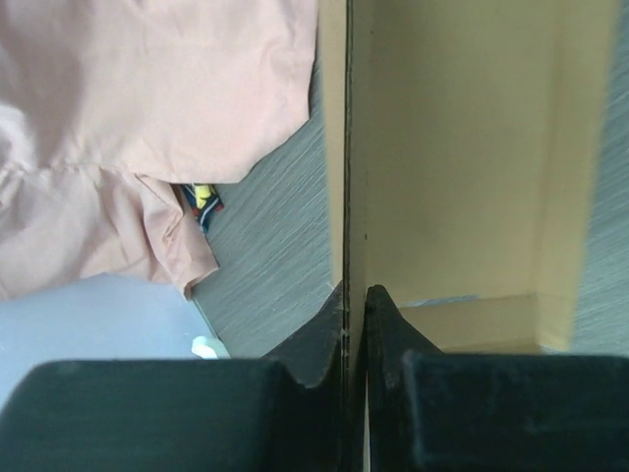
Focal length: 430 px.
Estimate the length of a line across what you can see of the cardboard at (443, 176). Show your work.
Physical span ≈ 20.9 cm
Endpoints: (328, 176), (593, 176)
Span in the image = 593 − 328 = 265 px
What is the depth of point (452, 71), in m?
0.22
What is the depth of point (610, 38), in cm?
23.2
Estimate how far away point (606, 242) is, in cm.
26.3
